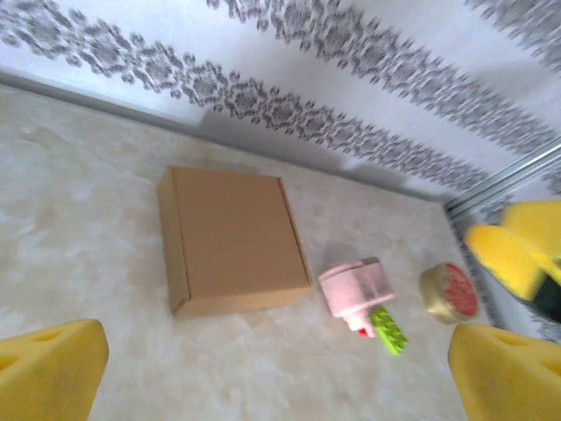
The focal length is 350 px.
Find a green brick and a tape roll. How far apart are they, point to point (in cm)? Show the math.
Green brick: pixel (388, 329), depth ≈ 48.1 cm
Tape roll: pixel (449, 292), depth ≈ 55.2 cm
Gap across the image ≈ 12.6 cm
Depth gap = 55.2 − 48.1 = 7.1 cm
Straight-line distance = √(gap across the image² + depth gap²) = √(12.6² + 7.1²) = 14.5 cm
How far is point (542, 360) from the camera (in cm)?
7.0
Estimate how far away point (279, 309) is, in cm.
42.4
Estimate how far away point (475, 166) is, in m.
0.689
